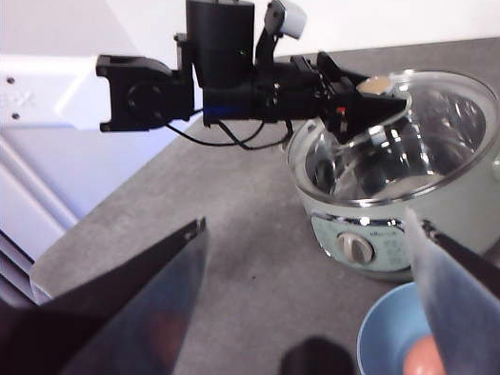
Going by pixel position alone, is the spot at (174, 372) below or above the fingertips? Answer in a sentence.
The spot at (174, 372) appears below the fingertips in the image.
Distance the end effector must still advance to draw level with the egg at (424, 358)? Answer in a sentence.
The axial distance from the jaws to the egg at (424, 358) is 16.0 centimetres.
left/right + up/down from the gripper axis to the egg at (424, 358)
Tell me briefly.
Move the gripper 9.7 centimetres right and 22.8 centimetres down.
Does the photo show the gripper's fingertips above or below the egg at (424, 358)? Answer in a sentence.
The gripper's fingertips appear above the egg at (424, 358) in the photo.
